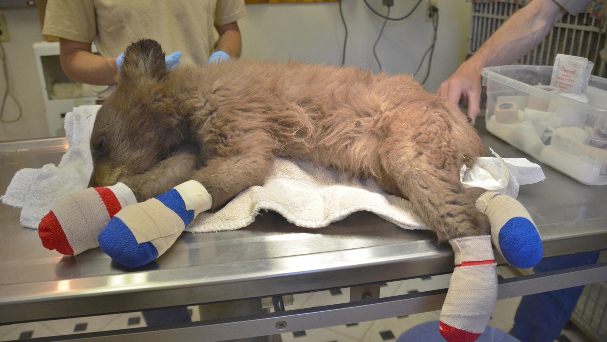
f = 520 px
Input: Answer this for the image: the bandage with blue stripe at [153, 224] closer to the camera than the blue latex glove at [167, 60]? (yes/no)
Output: yes
Input: Tell me if the bandage with red stripe at [82, 218] is nearer to the camera than 190 cm. (yes/no)
Output: yes
Input: Please tell me the depth of the beige bandage wrap at [470, 285] as seen from the camera. Give it in cm.
Output: 83.1 cm
Input: Range to point [407, 219]? Give it in cm.
Output: 94.2 cm
Input: Guess how far point [456, 89] is from the lens. Give it in cm.
Output: 134.5 cm
